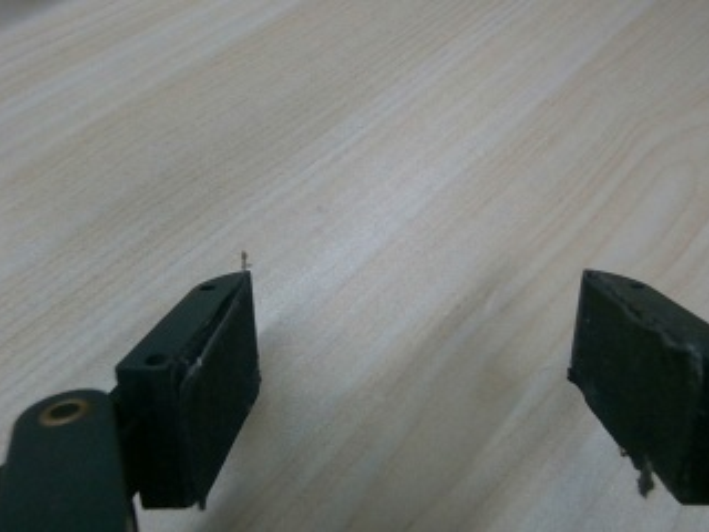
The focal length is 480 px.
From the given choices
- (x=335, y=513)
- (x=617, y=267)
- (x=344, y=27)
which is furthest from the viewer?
(x=344, y=27)

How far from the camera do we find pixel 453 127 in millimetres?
145

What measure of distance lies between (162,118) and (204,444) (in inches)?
4.01

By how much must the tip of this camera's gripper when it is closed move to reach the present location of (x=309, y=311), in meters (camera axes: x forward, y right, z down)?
(0.006, -0.026, 0.004)

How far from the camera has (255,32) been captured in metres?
0.15

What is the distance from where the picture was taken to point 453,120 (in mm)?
146

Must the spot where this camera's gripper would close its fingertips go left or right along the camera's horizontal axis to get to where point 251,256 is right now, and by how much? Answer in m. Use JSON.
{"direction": "left", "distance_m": 0.042}

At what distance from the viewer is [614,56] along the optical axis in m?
0.16

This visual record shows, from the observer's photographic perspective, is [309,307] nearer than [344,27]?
Yes

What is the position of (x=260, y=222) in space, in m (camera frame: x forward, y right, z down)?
(0.128, -0.025, -0.011)

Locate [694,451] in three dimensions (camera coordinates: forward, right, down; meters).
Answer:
(0.065, 0.048, 0.026)

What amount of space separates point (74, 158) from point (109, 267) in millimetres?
34

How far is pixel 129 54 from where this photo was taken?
5.78 inches

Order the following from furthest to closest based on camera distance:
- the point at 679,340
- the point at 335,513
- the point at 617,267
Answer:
1. the point at 617,267
2. the point at 335,513
3. the point at 679,340

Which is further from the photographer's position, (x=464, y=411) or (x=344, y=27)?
(x=344, y=27)

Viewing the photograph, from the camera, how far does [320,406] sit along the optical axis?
110mm

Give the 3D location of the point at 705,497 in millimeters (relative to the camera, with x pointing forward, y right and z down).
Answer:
(67, 51, 34)

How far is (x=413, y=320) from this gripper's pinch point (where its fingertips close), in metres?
0.01

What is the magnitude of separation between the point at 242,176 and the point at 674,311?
10.6 centimetres

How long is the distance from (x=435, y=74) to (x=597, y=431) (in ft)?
0.37

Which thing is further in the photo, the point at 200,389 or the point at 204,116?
the point at 204,116

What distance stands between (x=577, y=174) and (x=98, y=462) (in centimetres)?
13.9

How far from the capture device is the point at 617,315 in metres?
0.08

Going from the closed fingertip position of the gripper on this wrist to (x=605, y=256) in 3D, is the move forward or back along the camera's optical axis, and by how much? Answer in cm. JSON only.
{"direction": "forward", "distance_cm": 1.9}

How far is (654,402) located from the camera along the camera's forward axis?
7.2 cm

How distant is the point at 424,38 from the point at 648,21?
8.8 centimetres

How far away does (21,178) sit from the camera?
0.13 metres
